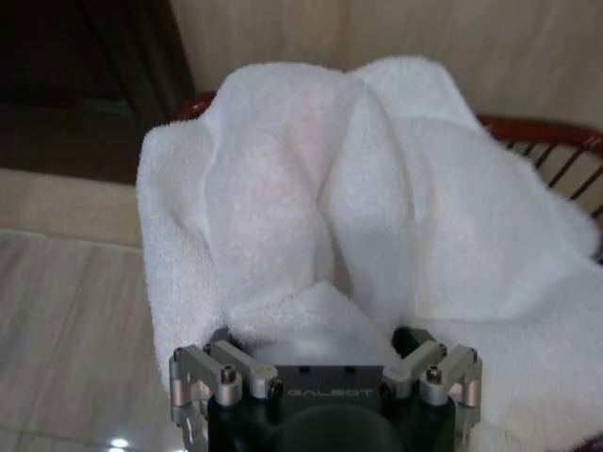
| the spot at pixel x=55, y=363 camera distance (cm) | 61.3 |
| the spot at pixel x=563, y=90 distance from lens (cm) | 32.1 |
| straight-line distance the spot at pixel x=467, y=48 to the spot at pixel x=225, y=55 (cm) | 25.1 |
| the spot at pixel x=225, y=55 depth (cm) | 33.3 |
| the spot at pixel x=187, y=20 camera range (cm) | 31.1 |
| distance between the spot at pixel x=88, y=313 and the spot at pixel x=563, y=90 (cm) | 84.8 |
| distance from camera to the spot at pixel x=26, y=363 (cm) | 61.2 |
